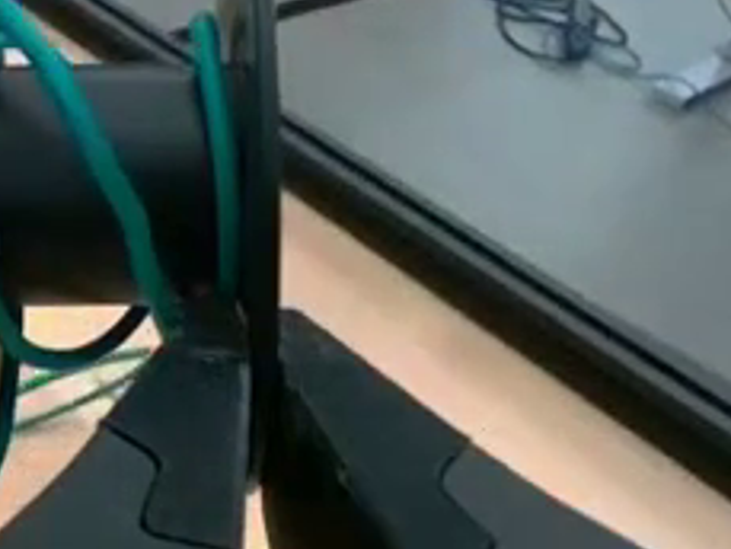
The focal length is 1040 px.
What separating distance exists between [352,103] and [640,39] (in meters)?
0.941

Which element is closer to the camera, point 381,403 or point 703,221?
point 381,403

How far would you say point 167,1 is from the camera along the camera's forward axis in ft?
7.548

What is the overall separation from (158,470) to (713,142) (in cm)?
238.2

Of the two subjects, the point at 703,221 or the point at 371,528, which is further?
the point at 703,221

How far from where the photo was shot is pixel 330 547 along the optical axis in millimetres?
78

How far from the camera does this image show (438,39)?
2.427m

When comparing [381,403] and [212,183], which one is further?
[212,183]

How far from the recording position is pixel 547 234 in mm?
1884

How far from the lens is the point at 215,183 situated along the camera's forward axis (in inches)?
4.38

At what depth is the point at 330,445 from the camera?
0.077m

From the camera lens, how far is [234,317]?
0.327 feet

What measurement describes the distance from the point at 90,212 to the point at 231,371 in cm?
3.6

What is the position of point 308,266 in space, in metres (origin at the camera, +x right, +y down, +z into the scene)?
(-0.022, -0.003, 0.381)

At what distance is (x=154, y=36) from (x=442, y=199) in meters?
1.466

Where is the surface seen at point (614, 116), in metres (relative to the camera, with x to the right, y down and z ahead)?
(0.512, -0.342, 2.317)

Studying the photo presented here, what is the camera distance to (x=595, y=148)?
2.180 m

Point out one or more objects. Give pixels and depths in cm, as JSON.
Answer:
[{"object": "black spool", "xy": [78, 186], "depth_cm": 11.2}]
